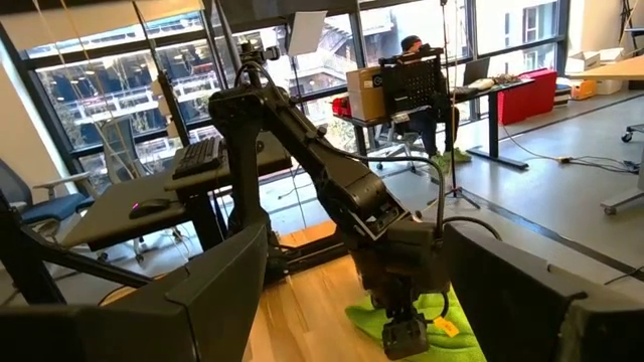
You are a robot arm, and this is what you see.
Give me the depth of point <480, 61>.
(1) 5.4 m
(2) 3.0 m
(2) 3.0 m
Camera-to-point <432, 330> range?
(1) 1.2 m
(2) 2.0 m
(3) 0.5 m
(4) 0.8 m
(3) 0.5 m
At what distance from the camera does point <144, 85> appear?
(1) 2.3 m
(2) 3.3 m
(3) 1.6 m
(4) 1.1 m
(2) 3.3 m
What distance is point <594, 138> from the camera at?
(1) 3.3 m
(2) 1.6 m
(1) 3.3 m
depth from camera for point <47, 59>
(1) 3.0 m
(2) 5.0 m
(1) 3.0 m
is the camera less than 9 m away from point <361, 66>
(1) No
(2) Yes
(2) Yes
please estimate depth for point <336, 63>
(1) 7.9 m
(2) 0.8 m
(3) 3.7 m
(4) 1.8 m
(3) 3.7 m
